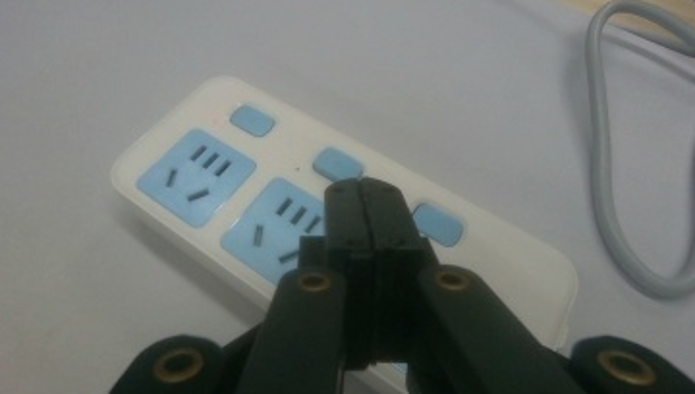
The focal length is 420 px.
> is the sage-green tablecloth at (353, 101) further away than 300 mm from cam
No sage-green tablecloth in view, so I can't say.
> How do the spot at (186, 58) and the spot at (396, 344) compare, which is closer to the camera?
Looks like the spot at (396, 344).
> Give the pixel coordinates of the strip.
(203, 172)
